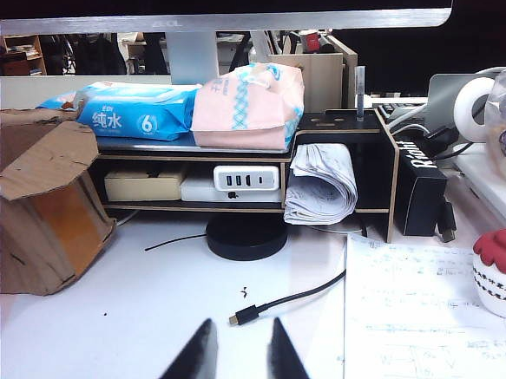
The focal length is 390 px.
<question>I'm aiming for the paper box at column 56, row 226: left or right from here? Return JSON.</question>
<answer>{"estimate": "left"}</answer>
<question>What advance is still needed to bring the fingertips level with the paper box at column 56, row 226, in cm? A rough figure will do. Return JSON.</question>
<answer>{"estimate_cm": 22}</answer>
